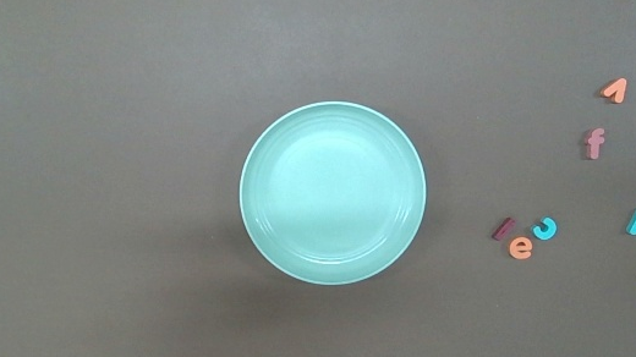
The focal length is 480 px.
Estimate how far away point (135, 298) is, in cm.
55.1
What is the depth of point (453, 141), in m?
0.514
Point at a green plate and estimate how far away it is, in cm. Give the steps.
Position in the image: (332, 193)
Edges: (239, 193), (426, 193)
Size in pixels = 426 - 239 = 187 px
Real size: about 19.7 cm
Distance from the camera = focal length * real size / size in pixels = 480 * 19.7 / 187 = 50.6 cm
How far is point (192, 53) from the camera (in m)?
0.505
